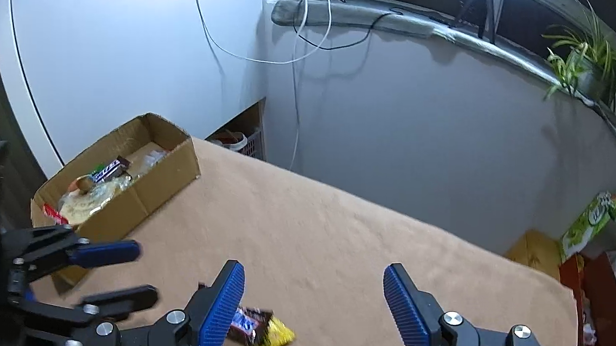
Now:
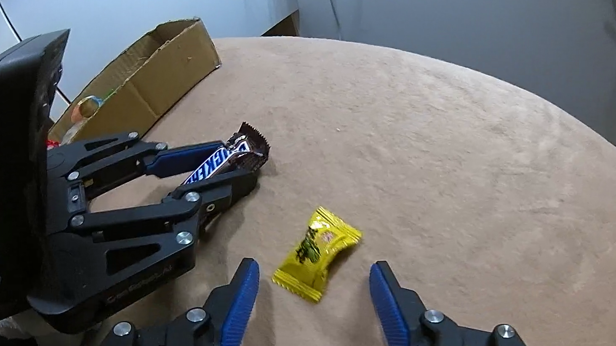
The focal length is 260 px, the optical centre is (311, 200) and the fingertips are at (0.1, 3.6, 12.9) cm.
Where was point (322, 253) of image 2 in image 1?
[272, 344]
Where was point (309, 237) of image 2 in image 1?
[264, 333]
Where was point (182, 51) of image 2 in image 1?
[174, 163]
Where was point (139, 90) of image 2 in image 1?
[137, 192]
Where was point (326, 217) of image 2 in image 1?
[275, 323]
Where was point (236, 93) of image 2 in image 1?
[215, 215]
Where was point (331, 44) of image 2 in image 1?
[289, 178]
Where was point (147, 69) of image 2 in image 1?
[147, 177]
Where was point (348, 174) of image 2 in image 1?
[291, 296]
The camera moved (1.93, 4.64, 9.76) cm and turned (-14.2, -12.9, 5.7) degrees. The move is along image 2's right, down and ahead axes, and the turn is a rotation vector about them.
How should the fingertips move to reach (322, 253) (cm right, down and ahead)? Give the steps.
In image 1: (272, 344)
Lens distortion: too large to triangulate
Estimated depth ≈ 12.2 cm
Right of the camera = (x - centre x) · depth / focal length = (322 - 311) · 12.2 / 260 = 0.5 cm
Down from the camera = (y - centre y) · depth / focal length = (253 - 200) · 12.2 / 260 = 2.5 cm
From the fingertips = (right, down, depth) - fingertips = (0.5, 2.5, 12.2) - (0.1, 3.6, 12.9) = (0.4, -1.1, -0.7) cm
If I closed now, would that point be between the fingertips? maybe
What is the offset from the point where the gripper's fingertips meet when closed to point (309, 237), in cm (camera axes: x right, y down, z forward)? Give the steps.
In image 1: (264, 333)
Lens distortion: too large to triangulate
Estimated depth ≈ 12.7 cm
Right of the camera = (x - centre x) · depth / focal length = (309 - 311) · 12.7 / 260 = -0.1 cm
Down from the camera = (y - centre y) · depth / focal length = (237 - 200) · 12.7 / 260 = 1.8 cm
From the fingertips = (right, down, depth) - fingertips = (-0.1, 1.8, 12.7) - (0.1, 3.6, 12.9) = (-0.2, -1.8, -0.2) cm
If I closed now, would that point be between the fingertips? no
